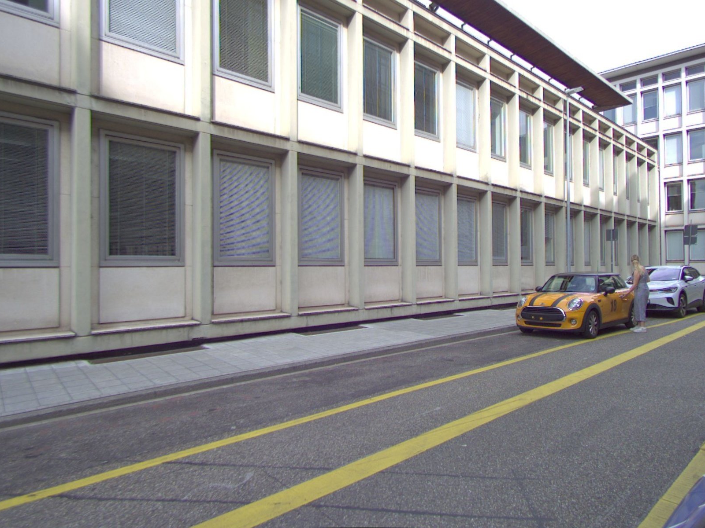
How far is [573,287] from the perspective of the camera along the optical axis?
1138cm

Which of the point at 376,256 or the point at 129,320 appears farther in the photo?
the point at 376,256

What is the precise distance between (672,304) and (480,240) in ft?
19.4

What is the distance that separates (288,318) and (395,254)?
12.9 ft

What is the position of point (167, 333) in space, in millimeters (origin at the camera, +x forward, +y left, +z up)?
(7799, 3249, -1176)

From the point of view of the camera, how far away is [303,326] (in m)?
9.87

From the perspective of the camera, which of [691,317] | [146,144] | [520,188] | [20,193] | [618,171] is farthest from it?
[618,171]

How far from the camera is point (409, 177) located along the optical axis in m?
12.0

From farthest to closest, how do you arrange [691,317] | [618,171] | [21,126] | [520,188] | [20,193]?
1. [618,171]
2. [520,188]
3. [691,317]
4. [20,193]
5. [21,126]

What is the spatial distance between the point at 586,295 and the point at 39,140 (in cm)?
1107

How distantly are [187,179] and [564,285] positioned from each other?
9.61 m

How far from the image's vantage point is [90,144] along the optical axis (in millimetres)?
7099

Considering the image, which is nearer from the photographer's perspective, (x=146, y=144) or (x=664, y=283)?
(x=146, y=144)

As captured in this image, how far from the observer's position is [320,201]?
10.5 m

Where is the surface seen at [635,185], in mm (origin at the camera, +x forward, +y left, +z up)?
(24759, -16375, 4412)

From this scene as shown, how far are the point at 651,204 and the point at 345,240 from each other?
79.2ft

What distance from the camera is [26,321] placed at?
6825 mm

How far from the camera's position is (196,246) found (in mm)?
8357

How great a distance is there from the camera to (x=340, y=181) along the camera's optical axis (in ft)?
35.5

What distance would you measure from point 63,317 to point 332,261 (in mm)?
5483

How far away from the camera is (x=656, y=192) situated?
27.3 metres

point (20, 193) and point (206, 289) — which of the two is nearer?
point (206, 289)

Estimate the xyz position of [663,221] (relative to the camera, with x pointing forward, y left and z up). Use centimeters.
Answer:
(2936, -2135, 283)
